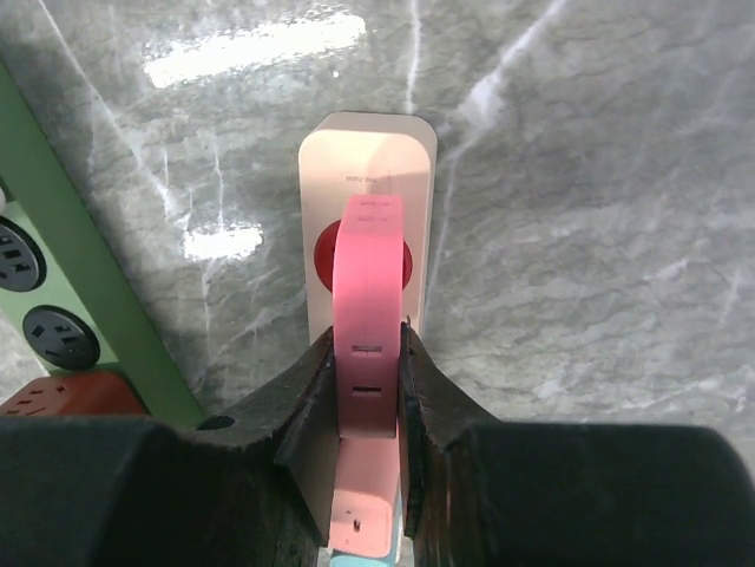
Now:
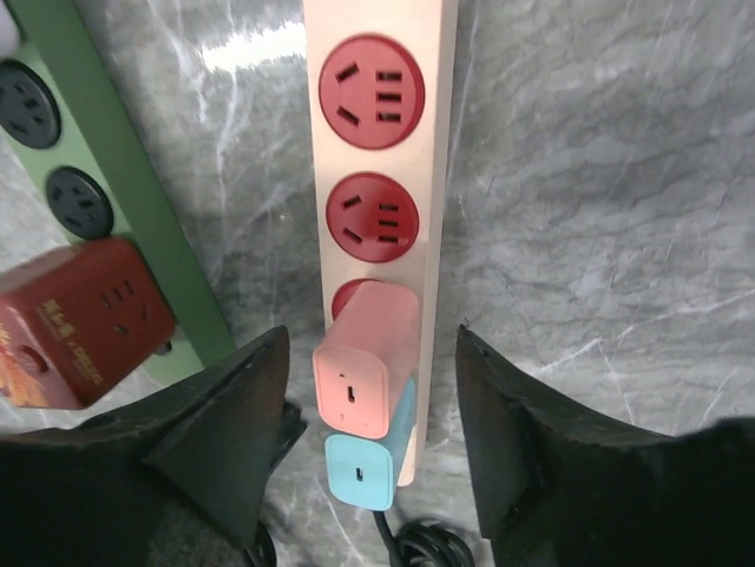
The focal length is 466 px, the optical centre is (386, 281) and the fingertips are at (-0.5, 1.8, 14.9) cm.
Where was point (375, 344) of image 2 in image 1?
[377, 487]
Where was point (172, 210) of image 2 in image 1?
[154, 329]
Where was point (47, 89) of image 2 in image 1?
[31, 240]
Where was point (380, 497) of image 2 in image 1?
out of view
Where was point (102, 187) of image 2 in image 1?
[86, 323]
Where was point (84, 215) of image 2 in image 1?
[67, 349]
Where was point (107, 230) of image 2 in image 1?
[93, 362]
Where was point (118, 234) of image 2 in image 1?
[104, 365]
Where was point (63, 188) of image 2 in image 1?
[45, 326]
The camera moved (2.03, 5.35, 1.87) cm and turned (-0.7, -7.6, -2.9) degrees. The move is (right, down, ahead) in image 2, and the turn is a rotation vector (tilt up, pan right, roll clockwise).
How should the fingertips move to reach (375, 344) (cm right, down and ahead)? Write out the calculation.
Match in image 1: (377, 487)
Lens distortion: small
With the camera's turn undone = (377, 487) rotated by (0.7, 7.6, 2.9) degrees = (429, 482)
Disparity in y = 482 − 344 = 138 px
Pixels from centre = 482 − 281 = 201 px
Depth = (focal length × move down − pixels from centre × move ahead) / disparity = (466 × 5.35 − 201 × 1.87) / 138 = (2493.1 − 375.87) / 138 = 2117.23 / 138 = 15.3 cm
Right of the camera = (x − centre x) × depth / focal length = (375 − 386) × 15.3 / 466 = -0.4 cm
Down from the camera = (y − centre y) × depth / focal length = (344 − 281) × 15.3 / 466 = 2.1 cm
Offset = (right, down, depth) − fingertips = (-0.4, 2.1, 15.3) − (-0.5, 1.8, 14.9) = (0.1, 0.3, 0.4) cm
Between the fingers? yes
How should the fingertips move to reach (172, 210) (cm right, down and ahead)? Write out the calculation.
Match in image 1: (154, 329)
Lens distortion: small
With the camera's turn undone = (154, 329) rotated by (0.7, 7.6, 2.9) degrees = (225, 311)
Disparity in y = 311 − 210 = 101 px
Pixels from centre = 311 − 281 = 30 px
Depth = (focal length × move down − pixels from centre × move ahead) / disparity = (466 × 5.35 − 30 × 1.87) / 101 = (2493.1 − 56.1) / 101 = 2437 / 101 = 24.1 cm
Right of the camera = (x − centre x) × depth / focal length = (172 − 386) × 24.1 / 466 = -11.1 cm
Down from the camera = (y − centre y) × depth / focal length = (210 − 281) × 24.1 / 466 = -3.7 cm
Offset = (right, down, depth) − fingertips = (-11.1, -3.7, 24.1) − (-0.5, 1.8, 14.9) = (-10.6, -5.5, 9.2) cm
Between the fingers? no
